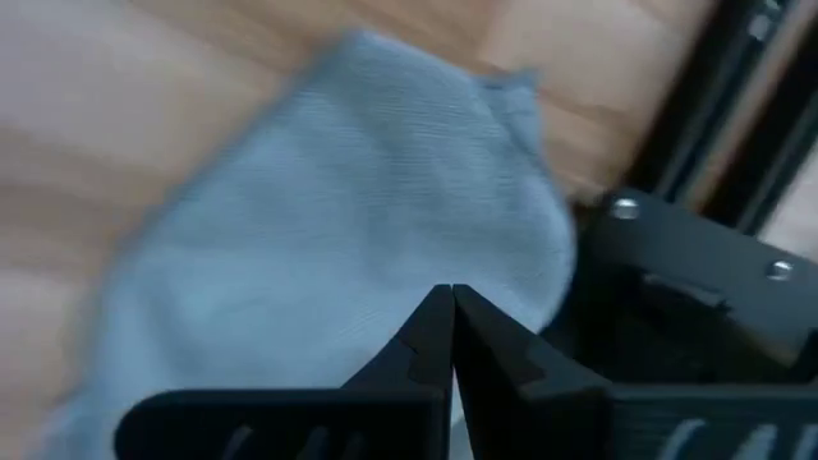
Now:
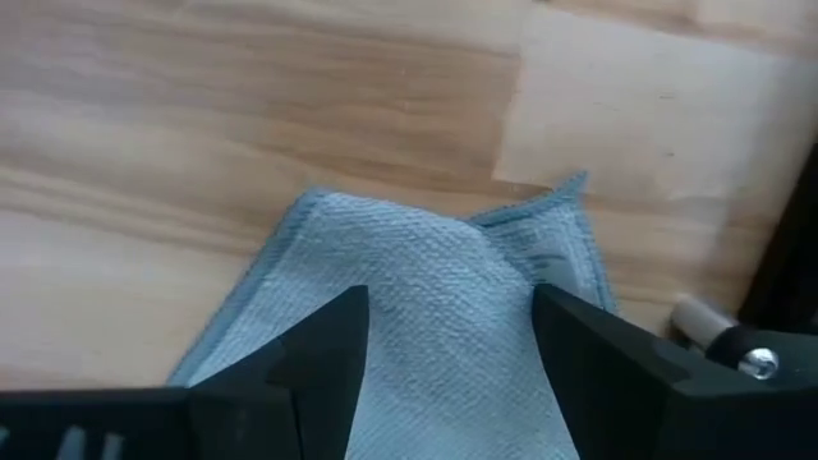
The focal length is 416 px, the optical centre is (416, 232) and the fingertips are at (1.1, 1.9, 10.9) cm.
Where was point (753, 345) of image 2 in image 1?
[622, 196]
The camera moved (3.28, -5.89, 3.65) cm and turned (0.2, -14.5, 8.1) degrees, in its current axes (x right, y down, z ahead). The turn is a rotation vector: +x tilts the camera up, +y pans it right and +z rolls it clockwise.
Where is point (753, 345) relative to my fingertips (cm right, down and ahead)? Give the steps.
Same point in image 1: (622, 196)
Lens distortion: small
With the camera's turn undone = (622, 196) rotated by (-0.2, 14.5, -8.1) degrees = (766, 149)
Disparity in y = 149 - 345 = -196 px
Pixels from centre = 149 - 232 = -83 px
Depth = (focal length * move down - pixels from centre * move ahead) / disparity = (416 * (-5.89) - (-83) * 3.65) / (-196) = (-2450.24 - (-302.95)) / (-196) = -2147.29 / (-196) = 11.0 cm
Right of the camera = (x - centre x) * depth / focal length = (753 - 416) * 11.0 / 416 = 8.9 cm
Down from the camera = (y - centre y) * depth / focal length = (345 - 232) * 11.0 / 416 = 3.0 cm
Offset = (right, down, depth) - fingertips = (8.9, 3.0, 11.0) - (1.1, 1.9, 10.9) = (7.8, 1.1, 0.1) cm
Would closing now pinch that exact spot? no
